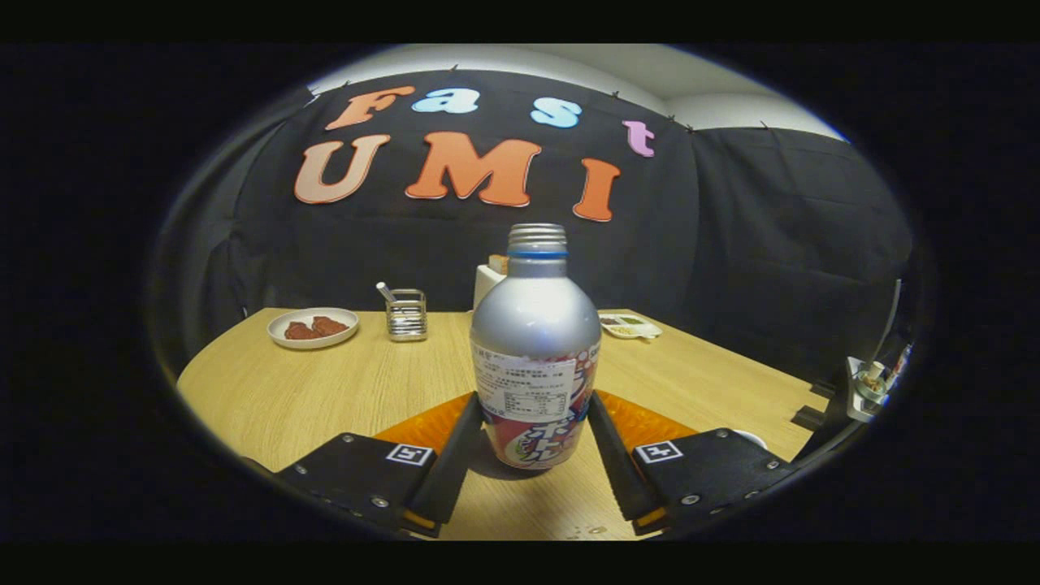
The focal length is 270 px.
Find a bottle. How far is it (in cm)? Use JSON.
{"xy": [536, 331], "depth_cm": 10.4}
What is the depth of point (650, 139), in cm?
63.4
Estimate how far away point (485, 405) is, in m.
0.126
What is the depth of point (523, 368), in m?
0.106
